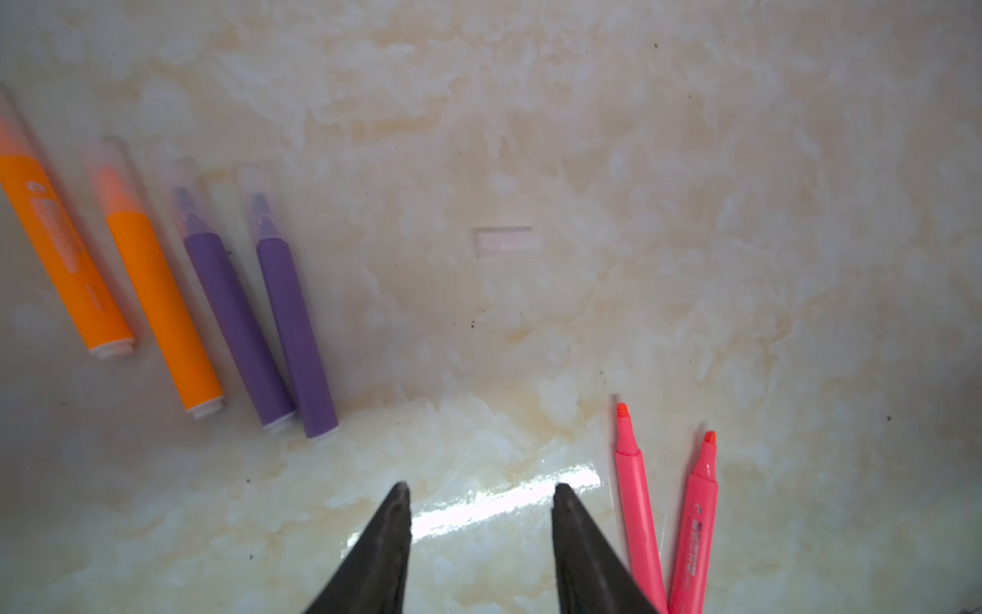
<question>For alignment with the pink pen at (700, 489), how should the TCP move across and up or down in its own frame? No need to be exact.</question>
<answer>13 cm right; 9 cm down</answer>
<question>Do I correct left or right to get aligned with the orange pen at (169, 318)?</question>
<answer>left</answer>
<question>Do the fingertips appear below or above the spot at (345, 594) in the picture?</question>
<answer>above</answer>
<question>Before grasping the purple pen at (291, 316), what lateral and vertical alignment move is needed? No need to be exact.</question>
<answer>9 cm left; 1 cm up</answer>
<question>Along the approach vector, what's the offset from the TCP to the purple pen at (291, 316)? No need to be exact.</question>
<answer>around 9 cm</answer>
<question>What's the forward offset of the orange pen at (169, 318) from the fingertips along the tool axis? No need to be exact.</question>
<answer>around 8 cm</answer>
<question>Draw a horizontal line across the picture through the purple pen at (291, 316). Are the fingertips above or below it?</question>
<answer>below</answer>
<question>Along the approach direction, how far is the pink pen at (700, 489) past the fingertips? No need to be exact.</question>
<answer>around 7 cm</answer>
